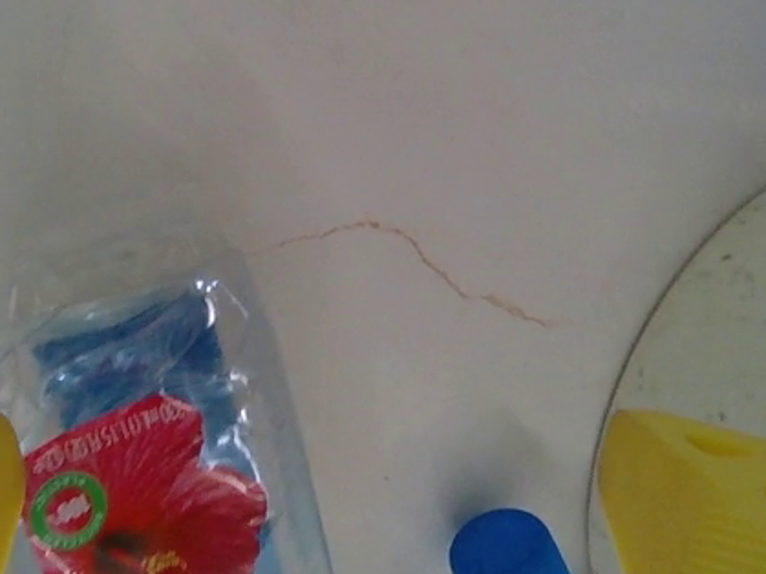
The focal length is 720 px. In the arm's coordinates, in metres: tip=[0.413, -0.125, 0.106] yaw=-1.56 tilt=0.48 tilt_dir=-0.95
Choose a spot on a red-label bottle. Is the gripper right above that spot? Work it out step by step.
Red-label bottle: at (147, 476)
Where the gripper would land: (222, 342)
Gap right in the image ≈ -0.015 m
Gap up in the image ≈ -0.021 m
Image right, in the arm's axes = (cos(yaw), sin(yaw)) = (cos(-1.56), sin(-1.56)) = (0.011, -1.000)
Image up, in the arm's axes = (-sin(yaw), cos(yaw)) = (1.000, 0.011)
Move = gap right · image right + gap up · image up = -0.015 · (0.011, -1.000) + (-0.021) · (1.000, 0.011) = (-0.021, 0.015) m
Goal = tip + move = (0.413, -0.125) + (-0.021, 0.015) = (0.392, -0.110) m
Distance to move = √((-0.021)² + 0.015²) = 0.026 m
Lined up (within 0.02 m)? 0.026 ≥ 0.02, so no
